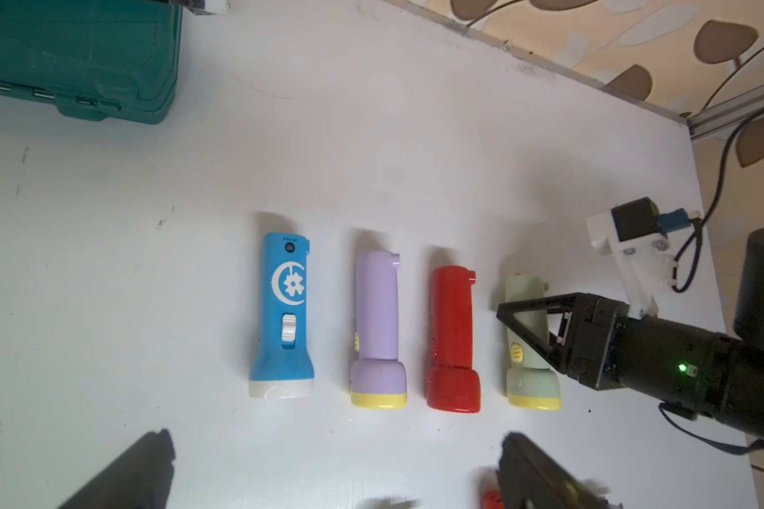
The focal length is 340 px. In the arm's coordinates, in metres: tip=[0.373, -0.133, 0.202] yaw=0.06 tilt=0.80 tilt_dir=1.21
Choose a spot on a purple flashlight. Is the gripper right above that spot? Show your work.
Purple flashlight: pixel (378, 374)
Going straight down, the gripper lands at: (249, 390)
Error right in the picture: about 0.097 m
Error up in the picture: about 0.008 m
Picture right, in the arm's axes = (cos(yaw), sin(yaw)) = (cos(0.06), sin(0.06)) = (0.998, 0.060)
Picture up, in the arm's axes = (-sin(yaw), cos(yaw)) = (-0.060, 0.998)
Move = error right * picture right + error up * picture up = 0.097 * (0.998, 0.060) + 0.008 * (-0.060, 0.998) = (0.096, 0.014) m
New position = tip + move = (0.373, -0.133) + (0.096, 0.014) = (0.469, -0.119) m
Distance to move = sqrt(0.096^2 + 0.014^2) = 0.097 m
Lined up (within 0.02 m)? 0.097 >= 0.02, so no
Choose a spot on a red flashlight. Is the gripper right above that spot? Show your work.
Red flashlight: pixel (452, 378)
Going straight down, the gripper lands at: (249, 390)
Error right in the picture: about 0.169 m
Error up in the picture: about 0.003 m
Picture right, in the arm's axes = (cos(yaw), sin(yaw)) = (cos(0.06), sin(0.06)) = (0.998, 0.060)
Picture up, in the arm's axes = (-sin(yaw), cos(yaw)) = (-0.060, 0.998)
Move = error right * picture right + error up * picture up = 0.169 * (0.998, 0.060) + 0.003 * (-0.060, 0.998) = (0.168, 0.013) m
New position = tip + move = (0.373, -0.133) + (0.168, 0.013) = (0.541, -0.120) m
Distance to move = sqrt(0.168^2 + 0.013^2) = 0.169 m
Lined up (within 0.02 m)? 0.169 >= 0.02, so no
